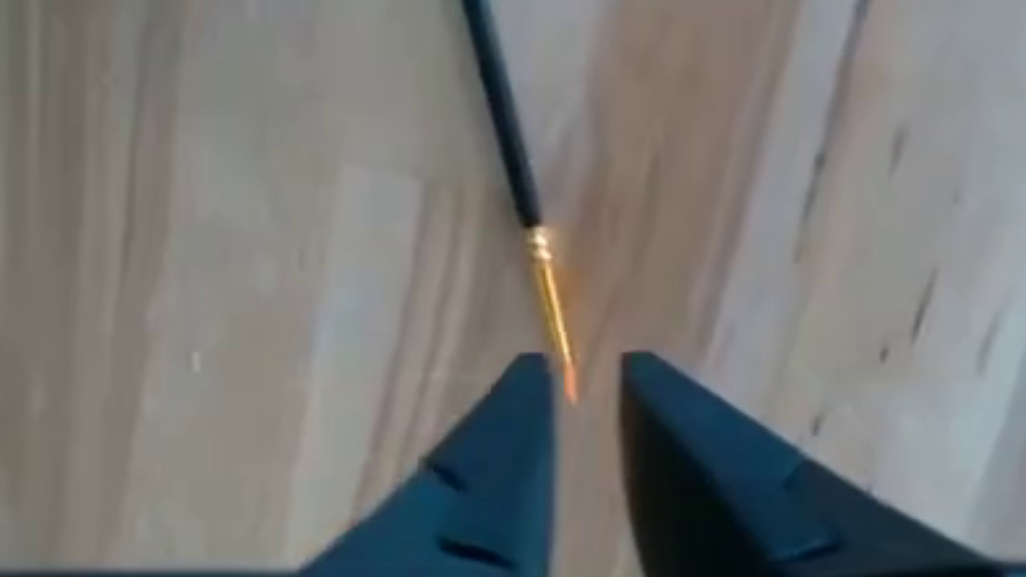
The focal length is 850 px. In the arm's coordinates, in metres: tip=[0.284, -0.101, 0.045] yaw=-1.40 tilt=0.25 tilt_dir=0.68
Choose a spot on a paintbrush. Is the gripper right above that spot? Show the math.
Paintbrush: at (481, 58)
Where the gripper would land: (609, 293)
Offset right in the picture ≈ -0.025 m
Offset up in the picture ≈ 0.045 m
Picture right, in the arm's axes = (cos(yaw), sin(yaw)) = (cos(-1.40), sin(-1.40)) = (0.170, -0.985)
Picture up, in the arm's axes = (-sin(yaw), cos(yaw)) = (0.985, 0.170)
Move = offset right × picture right + offset up × picture up = -0.025 × (0.170, -0.985) + 0.045 × (0.985, 0.170) = (0.040, 0.032) m
New position = tip + move = (0.284, -0.101) + (0.040, 0.032) = (0.324, -0.069) m
Distance to move = √(0.040² + 0.032²) = 0.051 m
Lined up (within 0.02 m)? 0.051 ≥ 0.02, so no
